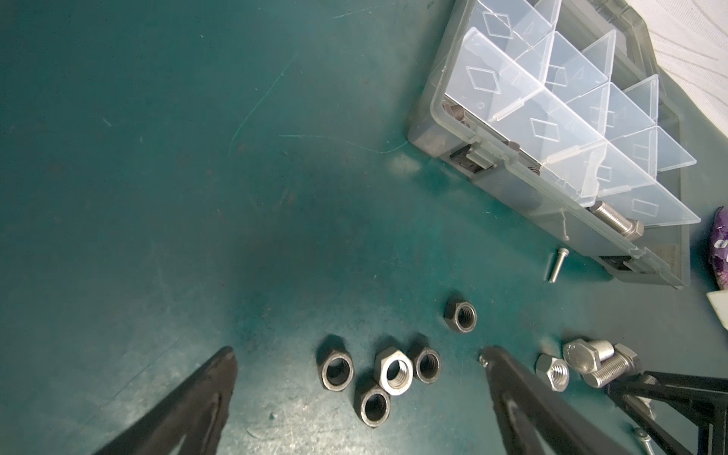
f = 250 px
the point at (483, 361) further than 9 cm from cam Yes
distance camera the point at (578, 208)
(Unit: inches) Roughly 7.8 in.
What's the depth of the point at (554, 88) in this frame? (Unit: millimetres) Approximately 252 mm.
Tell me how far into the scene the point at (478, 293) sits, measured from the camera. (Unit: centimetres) Close to 21.5 cm.
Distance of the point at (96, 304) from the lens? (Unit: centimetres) That's 13.0 cm.
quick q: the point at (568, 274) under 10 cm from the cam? No
